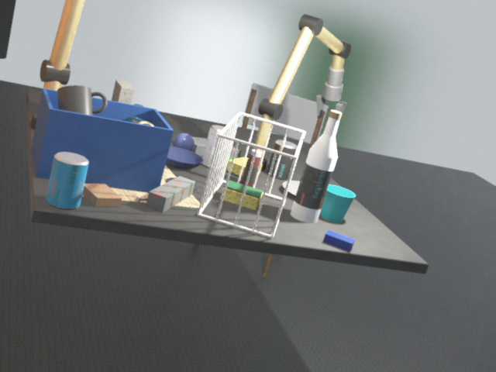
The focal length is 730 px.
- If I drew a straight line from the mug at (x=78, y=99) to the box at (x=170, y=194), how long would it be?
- About 0.31 meters.
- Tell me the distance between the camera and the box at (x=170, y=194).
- 1.74 meters from the camera.
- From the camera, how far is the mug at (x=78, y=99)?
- Somewhere near 1.74 meters.
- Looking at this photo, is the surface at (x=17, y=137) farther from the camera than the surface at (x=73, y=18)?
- Yes
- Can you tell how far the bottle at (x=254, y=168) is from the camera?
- I'd estimate 2.10 meters.
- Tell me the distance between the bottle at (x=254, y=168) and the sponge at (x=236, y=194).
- Estimated: 0.20 meters.
